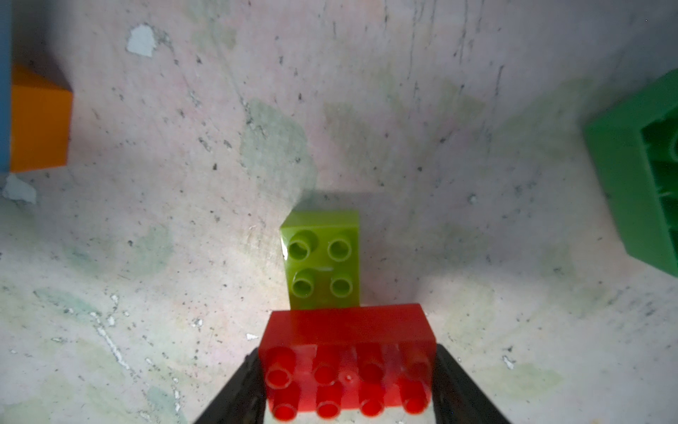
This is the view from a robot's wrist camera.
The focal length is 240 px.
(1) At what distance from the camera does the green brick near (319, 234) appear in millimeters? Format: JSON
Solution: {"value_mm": 86}
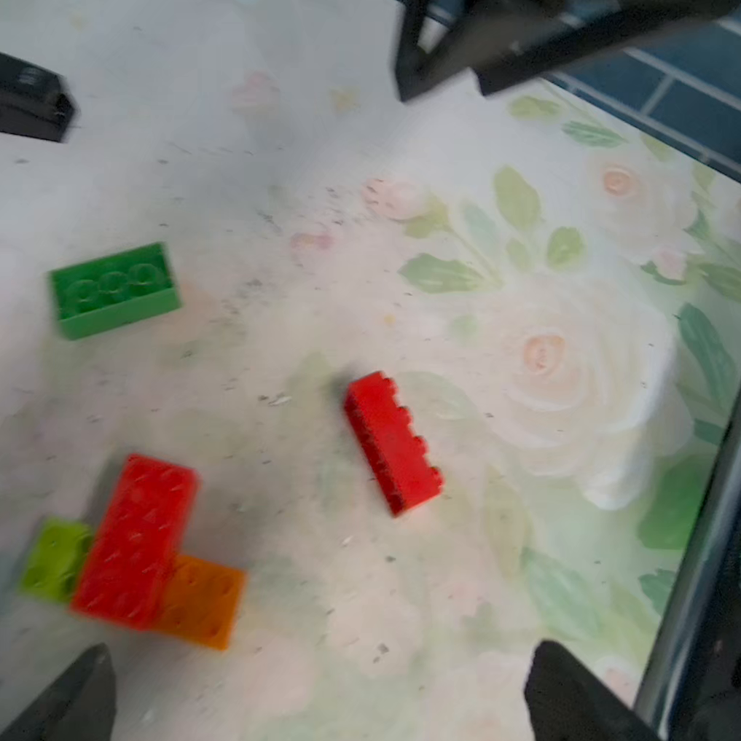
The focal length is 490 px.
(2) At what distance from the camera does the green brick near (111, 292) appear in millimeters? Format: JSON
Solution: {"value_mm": 264}
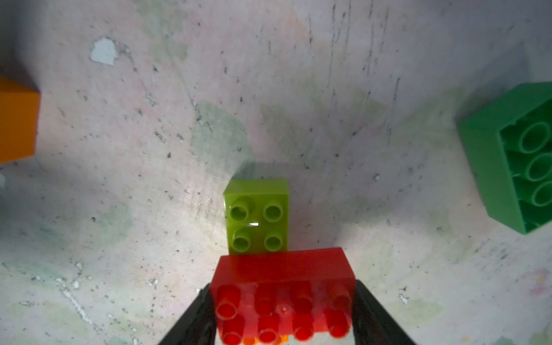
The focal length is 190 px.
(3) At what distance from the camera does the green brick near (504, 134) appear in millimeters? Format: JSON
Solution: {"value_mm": 84}
